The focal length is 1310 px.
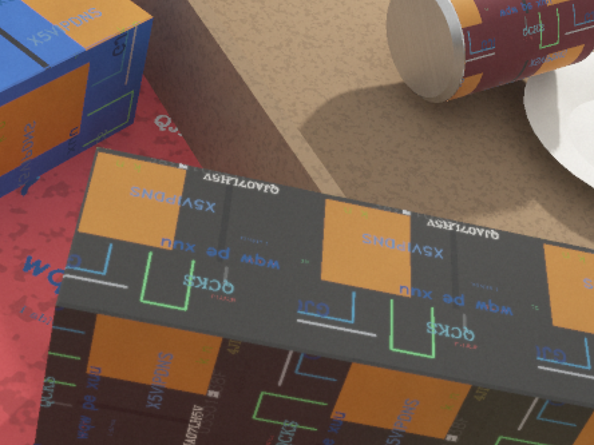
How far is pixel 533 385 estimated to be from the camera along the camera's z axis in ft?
1.143

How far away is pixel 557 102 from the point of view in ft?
2.592

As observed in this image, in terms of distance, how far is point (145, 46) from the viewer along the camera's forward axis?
2.195 feet

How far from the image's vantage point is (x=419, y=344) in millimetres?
350

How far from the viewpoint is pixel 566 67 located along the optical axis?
810 mm

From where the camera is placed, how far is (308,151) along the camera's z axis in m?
0.610

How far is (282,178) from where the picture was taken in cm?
62.1

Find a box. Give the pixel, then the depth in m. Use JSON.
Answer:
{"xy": [0, 83], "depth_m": 0.597}
